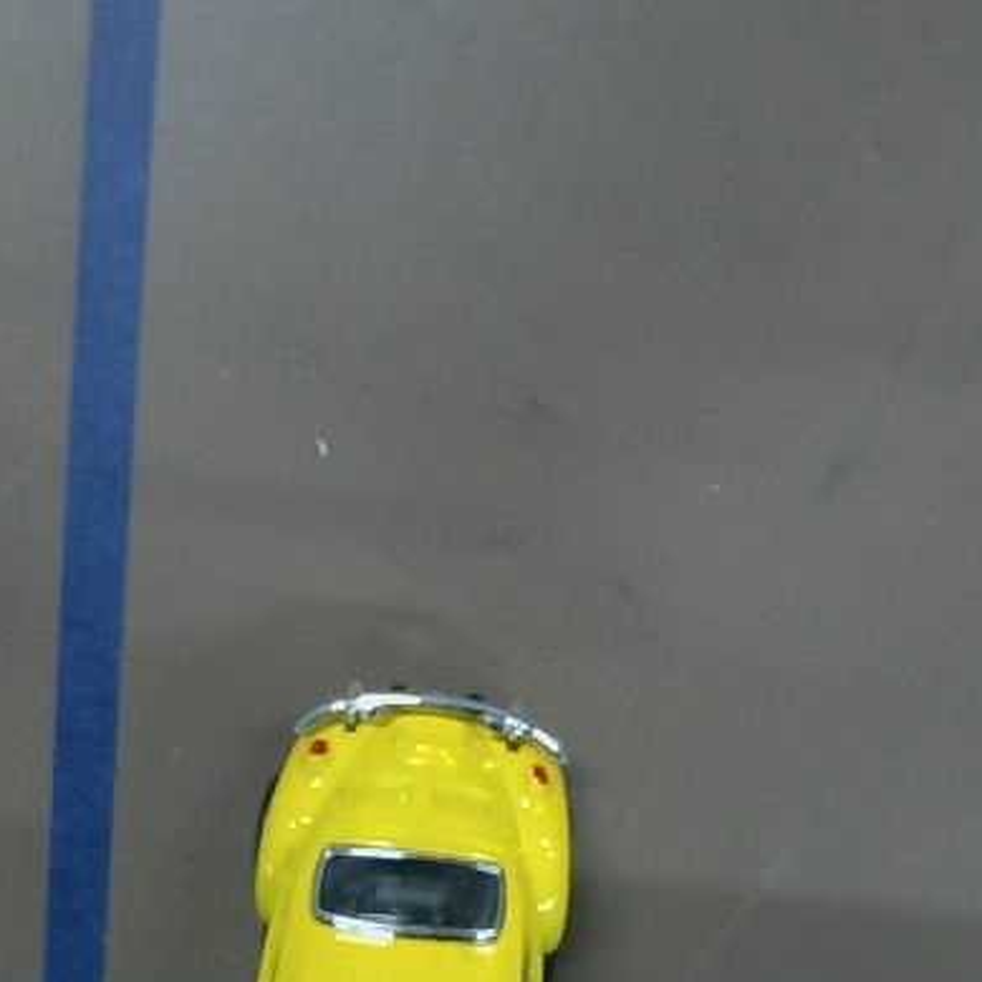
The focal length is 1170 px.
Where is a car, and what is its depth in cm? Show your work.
Position in the image: (412, 834)
Endpoints: (263, 950), (554, 950)
Apparent size = 554 - 263 = 291 px
True size ≈ 4.2 cm
Distance = focal length * true size / apparent size = 1170 * 4.2 / 291 = 16.9 cm
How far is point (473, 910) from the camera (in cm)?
15.8
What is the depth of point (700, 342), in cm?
18.1
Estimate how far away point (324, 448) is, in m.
0.182
